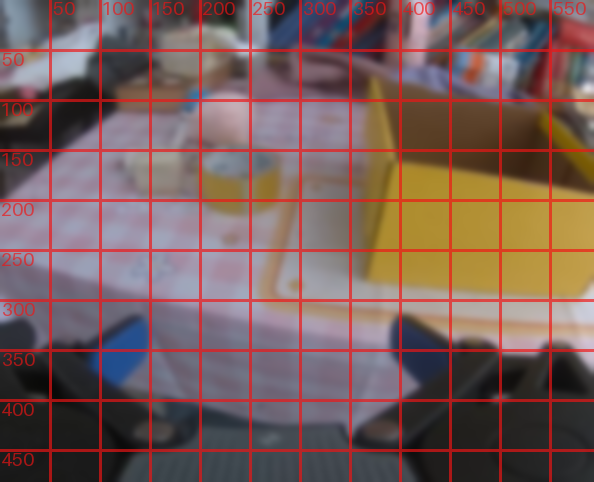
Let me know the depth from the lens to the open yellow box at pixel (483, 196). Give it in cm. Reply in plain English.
About 26.5 cm.
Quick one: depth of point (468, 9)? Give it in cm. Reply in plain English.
About 66.3 cm from the camera.
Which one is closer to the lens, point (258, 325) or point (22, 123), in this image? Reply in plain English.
Point (258, 325), I think.
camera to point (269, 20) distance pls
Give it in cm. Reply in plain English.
About 76.5 cm.
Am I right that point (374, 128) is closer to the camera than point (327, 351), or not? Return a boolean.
False
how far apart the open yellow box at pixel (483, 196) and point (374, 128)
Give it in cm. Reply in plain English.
That's roughly 14.6 cm.
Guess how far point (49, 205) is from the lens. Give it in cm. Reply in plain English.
It's 39.8 cm away.
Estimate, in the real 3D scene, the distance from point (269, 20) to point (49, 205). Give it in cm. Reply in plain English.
Around 62.9 cm, point to point.
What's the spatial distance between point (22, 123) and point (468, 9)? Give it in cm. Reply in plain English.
Looks like 94.0 cm.
